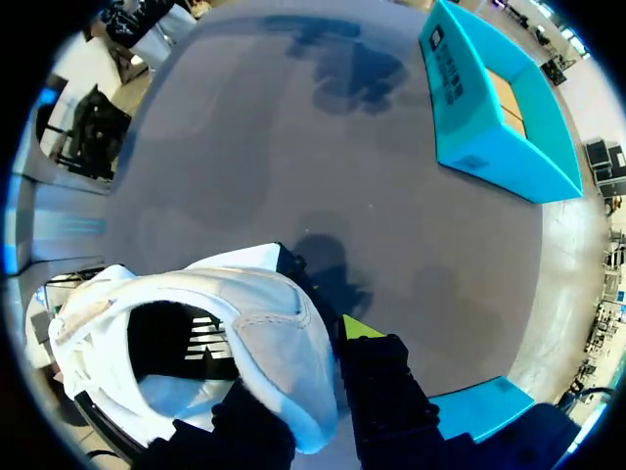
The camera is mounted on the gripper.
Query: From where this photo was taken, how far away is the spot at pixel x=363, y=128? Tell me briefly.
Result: 261 millimetres, roughly.
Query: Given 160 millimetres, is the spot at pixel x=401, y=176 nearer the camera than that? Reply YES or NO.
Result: NO
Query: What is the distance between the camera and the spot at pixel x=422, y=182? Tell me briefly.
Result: Roughly 263 millimetres from the viewpoint.
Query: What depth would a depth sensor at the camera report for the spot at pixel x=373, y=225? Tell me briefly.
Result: About 263 millimetres.
